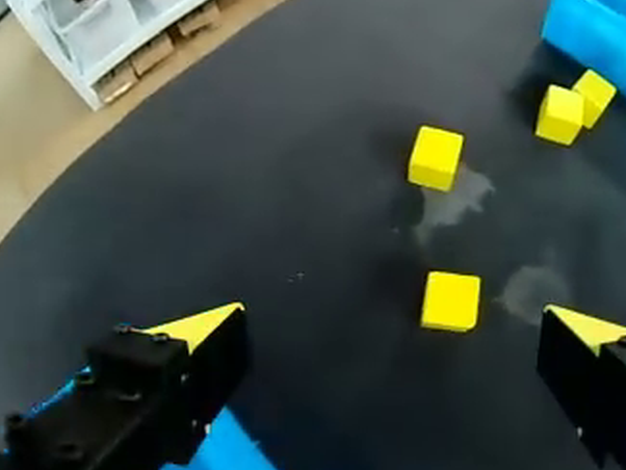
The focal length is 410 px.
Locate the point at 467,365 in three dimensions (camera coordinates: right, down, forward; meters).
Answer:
(0.092, 0.085, 0.234)

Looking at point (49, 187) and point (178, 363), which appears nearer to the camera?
point (178, 363)

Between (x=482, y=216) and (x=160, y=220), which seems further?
(x=160, y=220)

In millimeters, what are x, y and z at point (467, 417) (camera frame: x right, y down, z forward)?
(89, 118, 224)

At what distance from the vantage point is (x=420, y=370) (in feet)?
0.79

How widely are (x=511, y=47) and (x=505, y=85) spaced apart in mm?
50

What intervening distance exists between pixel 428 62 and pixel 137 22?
133.1 centimetres

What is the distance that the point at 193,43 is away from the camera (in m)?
1.40

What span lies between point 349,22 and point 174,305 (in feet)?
0.95

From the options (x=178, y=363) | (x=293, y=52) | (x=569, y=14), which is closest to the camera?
(x=178, y=363)

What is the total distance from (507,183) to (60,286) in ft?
1.24

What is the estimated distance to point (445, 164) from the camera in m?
0.25

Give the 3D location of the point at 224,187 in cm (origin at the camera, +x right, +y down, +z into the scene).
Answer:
(-6.9, -3.4, 30.7)

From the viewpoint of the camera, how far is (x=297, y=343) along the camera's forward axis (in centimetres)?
26.0

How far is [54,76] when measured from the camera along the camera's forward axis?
5.032 ft

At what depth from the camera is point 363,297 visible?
261 mm

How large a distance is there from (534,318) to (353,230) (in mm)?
137

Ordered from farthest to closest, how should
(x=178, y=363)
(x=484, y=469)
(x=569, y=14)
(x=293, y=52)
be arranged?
(x=293, y=52) → (x=569, y=14) → (x=484, y=469) → (x=178, y=363)

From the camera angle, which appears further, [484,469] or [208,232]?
[208,232]

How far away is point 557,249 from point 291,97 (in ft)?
0.79

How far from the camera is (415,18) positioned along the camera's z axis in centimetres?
33.1

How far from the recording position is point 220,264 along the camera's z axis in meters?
0.29

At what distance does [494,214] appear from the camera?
0.854 feet
